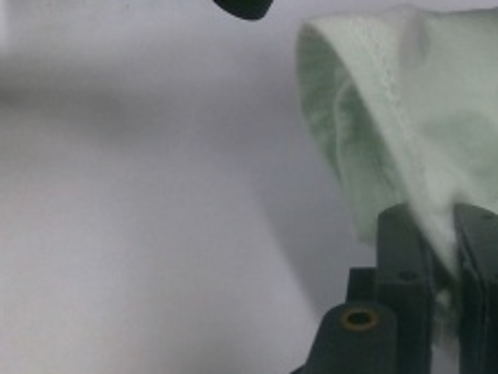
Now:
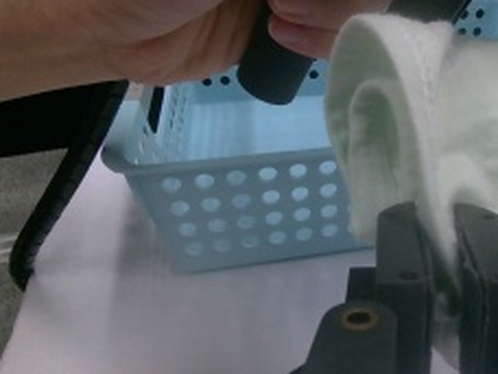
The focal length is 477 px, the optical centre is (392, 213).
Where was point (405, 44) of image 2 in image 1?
moved
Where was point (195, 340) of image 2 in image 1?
[101, 29]
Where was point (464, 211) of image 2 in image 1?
moved
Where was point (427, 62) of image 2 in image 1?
moved
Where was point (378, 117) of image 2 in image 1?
moved
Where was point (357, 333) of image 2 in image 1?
on the gripper
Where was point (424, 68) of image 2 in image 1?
moved
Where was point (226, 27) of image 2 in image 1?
out of view
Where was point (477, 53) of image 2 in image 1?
moved
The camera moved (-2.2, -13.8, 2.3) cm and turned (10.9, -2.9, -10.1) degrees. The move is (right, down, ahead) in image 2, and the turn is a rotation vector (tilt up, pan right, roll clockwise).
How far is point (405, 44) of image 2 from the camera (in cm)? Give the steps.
In image 1: it moved, so can't triangulate
Depth ~ 10.4 cm
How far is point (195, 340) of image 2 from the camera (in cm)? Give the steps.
In image 1: (101, 29)
Lens distortion: small
Corrected for the turn = (101, 29) rotated by (-10.9, 2.9, 10.1) degrees = (175, 89)
Disparity in y = 89 - 340 = -251 px
Pixels from centre = 89 - 213 = -124 px
Depth = (focal length * move down - pixels from centre * move ahead) / disparity = (477 * (-13.8) - (-124) * 2.3) / (-251) = (-6582.6 - (-285.2)) / (-251) = -6297.4 / (-251) = 25.1 cm
